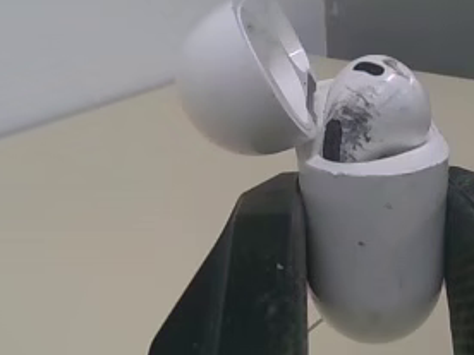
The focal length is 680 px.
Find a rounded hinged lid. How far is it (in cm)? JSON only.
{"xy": [234, 69], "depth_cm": 7.8}
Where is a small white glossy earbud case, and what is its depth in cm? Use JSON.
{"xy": [371, 239], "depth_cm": 8.1}
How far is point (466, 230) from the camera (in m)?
0.080
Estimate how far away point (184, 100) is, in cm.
8.4
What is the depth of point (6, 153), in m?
0.568
